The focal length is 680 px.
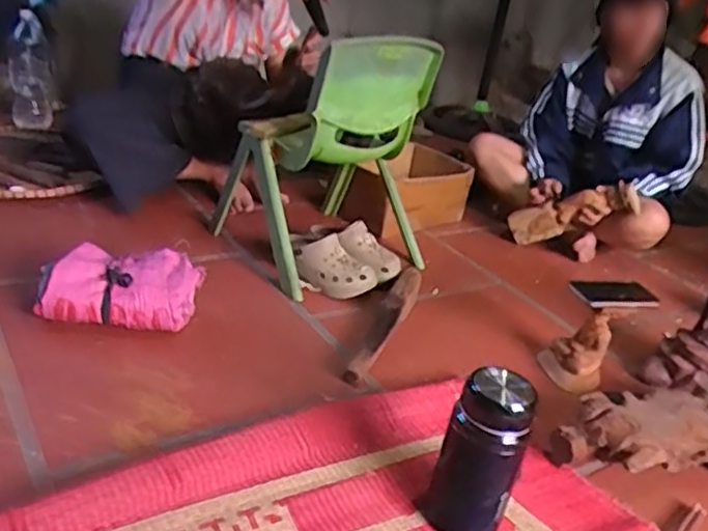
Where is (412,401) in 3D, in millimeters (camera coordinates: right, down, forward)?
(89, 208, 1039)

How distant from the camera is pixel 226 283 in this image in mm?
1281

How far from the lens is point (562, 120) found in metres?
1.793

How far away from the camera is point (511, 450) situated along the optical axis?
2.581ft

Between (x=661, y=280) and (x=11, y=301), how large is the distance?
4.713 feet

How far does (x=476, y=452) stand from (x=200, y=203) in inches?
38.80

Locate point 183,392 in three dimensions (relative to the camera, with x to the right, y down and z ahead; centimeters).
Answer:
(-25.3, 18.9, 101.2)

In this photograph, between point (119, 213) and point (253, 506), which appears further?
point (119, 213)

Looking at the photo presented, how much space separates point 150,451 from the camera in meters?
0.871

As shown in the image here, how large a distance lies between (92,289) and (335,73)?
0.528 m

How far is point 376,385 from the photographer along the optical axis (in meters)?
1.095

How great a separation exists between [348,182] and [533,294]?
0.492 metres

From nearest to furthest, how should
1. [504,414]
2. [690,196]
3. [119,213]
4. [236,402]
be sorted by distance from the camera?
1. [504,414]
2. [236,402]
3. [119,213]
4. [690,196]

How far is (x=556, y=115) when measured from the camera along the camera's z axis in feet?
5.883

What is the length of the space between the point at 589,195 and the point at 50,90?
1.266 meters

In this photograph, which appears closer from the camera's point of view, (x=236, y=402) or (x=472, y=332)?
(x=236, y=402)

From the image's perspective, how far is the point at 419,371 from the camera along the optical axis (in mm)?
1143

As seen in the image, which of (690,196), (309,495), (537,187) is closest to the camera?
(309,495)

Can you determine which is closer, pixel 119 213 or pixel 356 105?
pixel 356 105

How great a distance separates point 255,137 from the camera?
4.227 feet

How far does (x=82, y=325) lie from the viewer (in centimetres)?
105.8

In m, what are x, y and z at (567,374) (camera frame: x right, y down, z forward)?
(0.370, 0.189, 1.176)

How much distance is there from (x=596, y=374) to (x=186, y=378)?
0.694 meters
